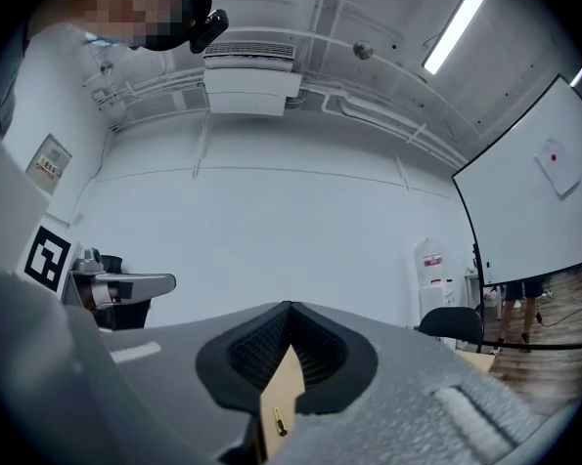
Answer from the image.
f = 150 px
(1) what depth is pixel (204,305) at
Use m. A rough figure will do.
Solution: 0.91 m
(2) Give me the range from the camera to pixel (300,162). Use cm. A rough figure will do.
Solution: 138 cm
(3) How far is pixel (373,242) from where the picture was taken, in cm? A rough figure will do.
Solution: 124 cm
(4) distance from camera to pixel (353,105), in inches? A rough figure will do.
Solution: 47 in
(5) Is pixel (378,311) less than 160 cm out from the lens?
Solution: Yes
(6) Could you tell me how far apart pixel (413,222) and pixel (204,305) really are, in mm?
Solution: 2149 mm
